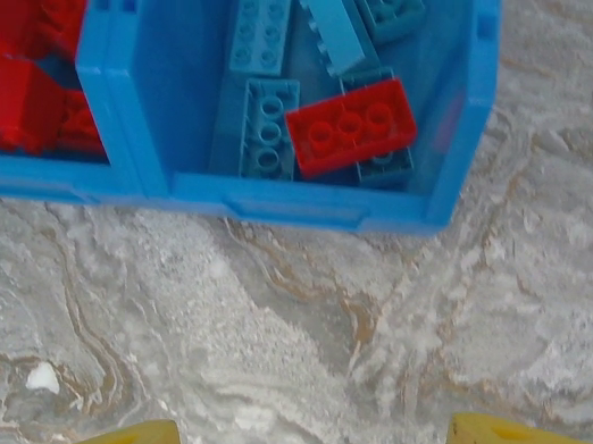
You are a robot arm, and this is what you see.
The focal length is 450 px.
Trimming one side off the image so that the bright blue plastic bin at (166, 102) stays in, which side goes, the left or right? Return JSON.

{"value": "right"}

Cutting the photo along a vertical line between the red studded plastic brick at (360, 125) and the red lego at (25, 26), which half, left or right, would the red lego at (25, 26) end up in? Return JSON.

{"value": "left"}

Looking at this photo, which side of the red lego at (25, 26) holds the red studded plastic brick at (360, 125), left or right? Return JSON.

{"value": "right"}

